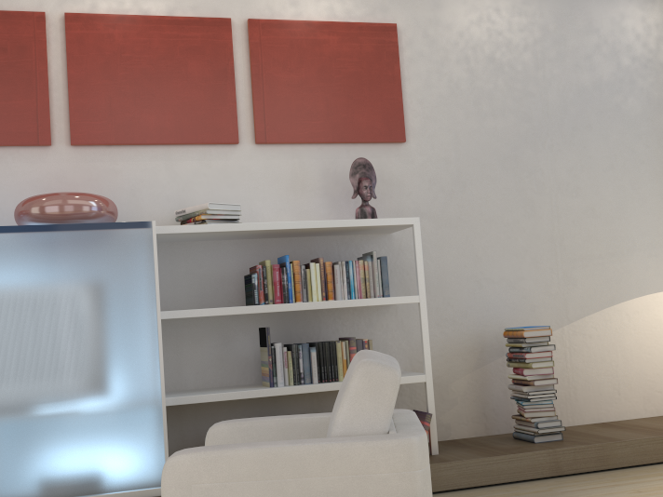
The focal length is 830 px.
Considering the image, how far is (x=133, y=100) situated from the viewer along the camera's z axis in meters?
4.91

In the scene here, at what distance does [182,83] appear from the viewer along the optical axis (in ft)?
16.4

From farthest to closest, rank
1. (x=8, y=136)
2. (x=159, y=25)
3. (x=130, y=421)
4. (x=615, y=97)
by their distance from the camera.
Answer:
(x=615, y=97), (x=159, y=25), (x=8, y=136), (x=130, y=421)

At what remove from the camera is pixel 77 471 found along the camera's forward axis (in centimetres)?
399

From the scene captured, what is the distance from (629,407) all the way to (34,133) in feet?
14.1

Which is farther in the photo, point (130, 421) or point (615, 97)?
point (615, 97)

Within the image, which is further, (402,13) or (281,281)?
(402,13)

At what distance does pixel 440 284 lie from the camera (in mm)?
5436

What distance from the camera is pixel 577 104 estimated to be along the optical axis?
19.4 ft

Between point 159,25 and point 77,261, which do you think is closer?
point 77,261

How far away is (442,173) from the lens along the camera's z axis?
217 inches

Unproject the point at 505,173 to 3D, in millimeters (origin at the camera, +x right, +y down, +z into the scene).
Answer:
(1175, -508, 5666)

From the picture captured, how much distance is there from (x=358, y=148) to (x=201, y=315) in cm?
160

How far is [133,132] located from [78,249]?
1.05 metres

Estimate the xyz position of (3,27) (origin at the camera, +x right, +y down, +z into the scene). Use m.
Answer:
(-1.90, -1.28, 4.72)

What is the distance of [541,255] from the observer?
18.7 feet

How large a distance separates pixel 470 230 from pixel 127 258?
2.40 m

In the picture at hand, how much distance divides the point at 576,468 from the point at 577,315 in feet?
4.13

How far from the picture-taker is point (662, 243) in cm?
600

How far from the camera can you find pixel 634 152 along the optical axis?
600 centimetres

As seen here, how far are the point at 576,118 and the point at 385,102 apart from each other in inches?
57.2

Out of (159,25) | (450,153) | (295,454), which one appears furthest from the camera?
(450,153)

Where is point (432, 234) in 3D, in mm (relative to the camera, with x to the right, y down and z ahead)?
(661, -94, 5455)
